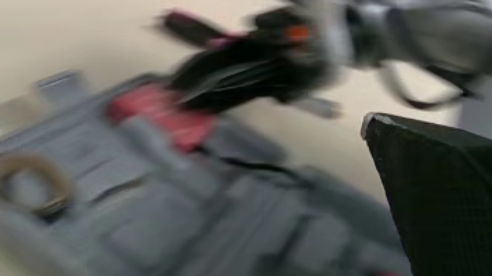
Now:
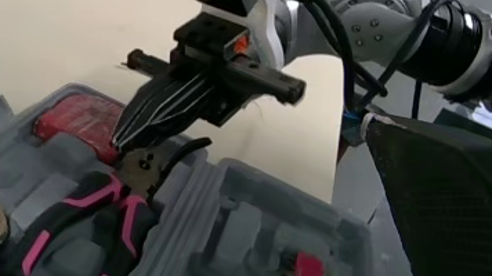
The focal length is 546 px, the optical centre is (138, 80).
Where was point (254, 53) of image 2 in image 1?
moved
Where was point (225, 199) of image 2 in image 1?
[306, 206]
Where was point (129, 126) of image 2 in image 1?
moved
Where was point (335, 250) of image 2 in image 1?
out of view
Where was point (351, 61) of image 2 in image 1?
moved
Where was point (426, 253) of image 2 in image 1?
on the gripper
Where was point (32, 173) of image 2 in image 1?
[100, 150]
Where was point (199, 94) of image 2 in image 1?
moved
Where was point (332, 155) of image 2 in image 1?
hidden
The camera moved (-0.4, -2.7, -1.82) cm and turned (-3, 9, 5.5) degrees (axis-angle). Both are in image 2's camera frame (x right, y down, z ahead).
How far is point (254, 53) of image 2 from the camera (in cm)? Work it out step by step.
Same point in image 1: it moved, so can't triangulate
Depth by eye ~ 34.1 cm
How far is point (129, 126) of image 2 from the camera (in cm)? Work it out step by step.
Same point in image 1: it moved, so can't triangulate
Depth by eye ~ 34.2 cm
